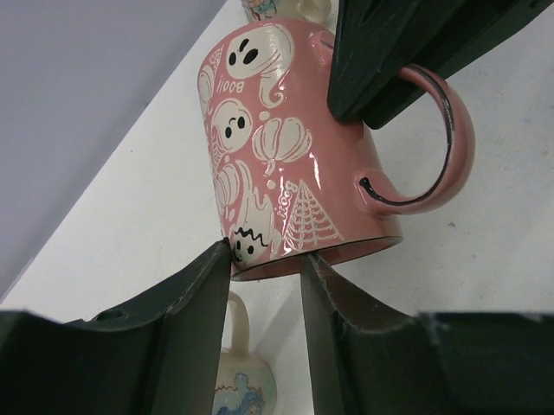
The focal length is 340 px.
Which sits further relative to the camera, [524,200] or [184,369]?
[524,200]

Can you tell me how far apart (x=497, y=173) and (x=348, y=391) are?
294 millimetres

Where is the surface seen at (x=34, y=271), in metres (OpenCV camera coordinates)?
(-0.374, 0.093, 0.522)

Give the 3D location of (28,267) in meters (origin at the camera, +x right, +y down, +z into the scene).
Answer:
(-0.389, 0.089, 0.532)

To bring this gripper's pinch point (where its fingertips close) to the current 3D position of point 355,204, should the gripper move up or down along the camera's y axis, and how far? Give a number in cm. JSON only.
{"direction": "up", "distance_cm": 2.0}

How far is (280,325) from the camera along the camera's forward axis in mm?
321

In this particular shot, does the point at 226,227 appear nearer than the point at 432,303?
Yes

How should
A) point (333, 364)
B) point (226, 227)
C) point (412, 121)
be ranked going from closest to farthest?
1. point (333, 364)
2. point (226, 227)
3. point (412, 121)

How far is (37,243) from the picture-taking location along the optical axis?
1.801 ft

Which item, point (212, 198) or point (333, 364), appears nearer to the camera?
point (333, 364)

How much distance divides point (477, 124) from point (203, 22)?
47.2cm

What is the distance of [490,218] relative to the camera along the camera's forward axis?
0.28 metres

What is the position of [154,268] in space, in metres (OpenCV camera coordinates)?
(-0.148, 0.070, 0.417)

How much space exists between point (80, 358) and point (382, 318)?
54 millimetres

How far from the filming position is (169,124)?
19.94 inches

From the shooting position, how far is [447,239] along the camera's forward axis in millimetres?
285

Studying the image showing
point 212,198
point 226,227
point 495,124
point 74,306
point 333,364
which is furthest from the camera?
point 74,306

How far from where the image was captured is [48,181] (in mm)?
519

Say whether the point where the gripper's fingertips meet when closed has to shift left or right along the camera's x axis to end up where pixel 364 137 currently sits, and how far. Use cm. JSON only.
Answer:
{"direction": "right", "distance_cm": 4.4}

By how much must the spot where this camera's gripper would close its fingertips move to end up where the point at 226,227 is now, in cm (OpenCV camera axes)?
(-1.7, -1.0, 0.5)

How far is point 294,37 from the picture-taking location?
15.3 centimetres

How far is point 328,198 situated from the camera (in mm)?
130

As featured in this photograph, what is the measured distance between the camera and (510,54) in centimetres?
31.8

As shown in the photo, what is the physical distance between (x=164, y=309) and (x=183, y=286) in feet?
0.05

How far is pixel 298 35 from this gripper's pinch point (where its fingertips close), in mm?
98

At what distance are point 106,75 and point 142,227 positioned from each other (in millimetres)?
244

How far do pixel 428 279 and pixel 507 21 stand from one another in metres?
0.21
